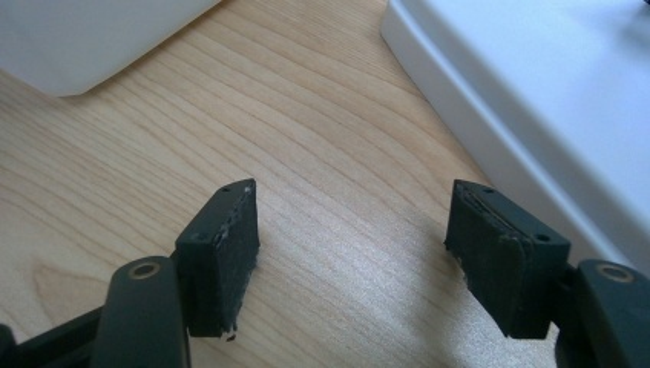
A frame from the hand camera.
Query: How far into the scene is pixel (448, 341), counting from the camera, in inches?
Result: 3.8 in
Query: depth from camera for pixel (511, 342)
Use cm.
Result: 9.3 cm
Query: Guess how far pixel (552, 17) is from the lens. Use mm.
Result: 124 mm
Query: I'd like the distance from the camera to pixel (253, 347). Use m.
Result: 0.094 m
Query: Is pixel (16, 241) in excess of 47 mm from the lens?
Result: yes
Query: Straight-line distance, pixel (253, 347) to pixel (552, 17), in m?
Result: 0.155 m
